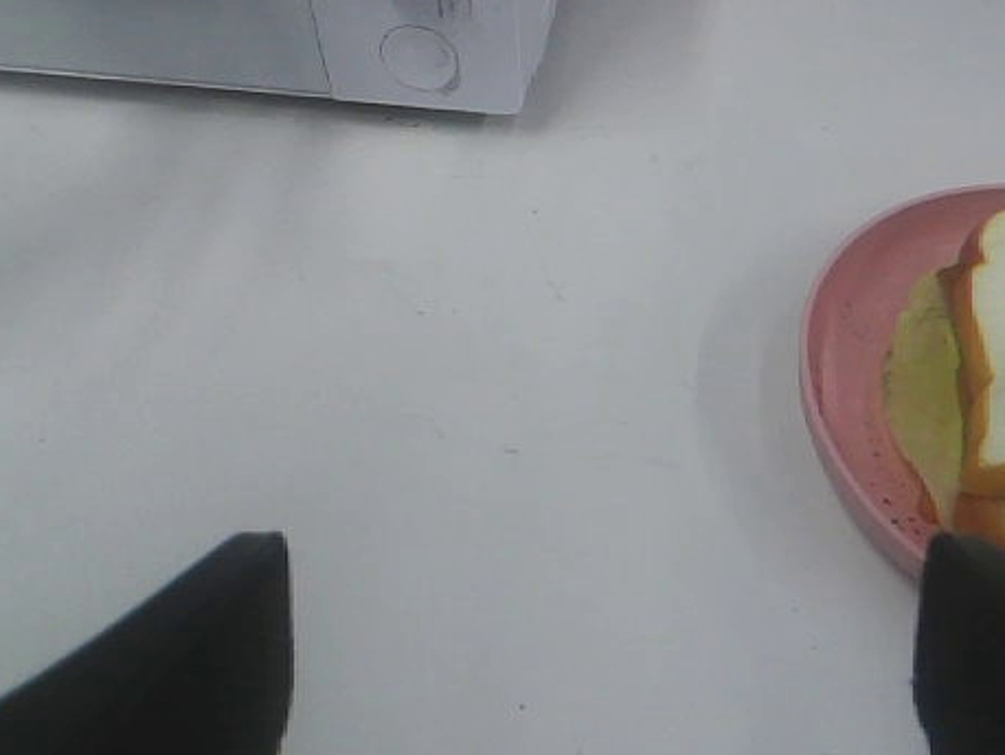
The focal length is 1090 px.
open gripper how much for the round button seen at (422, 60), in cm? It's about 3.5 cm across.
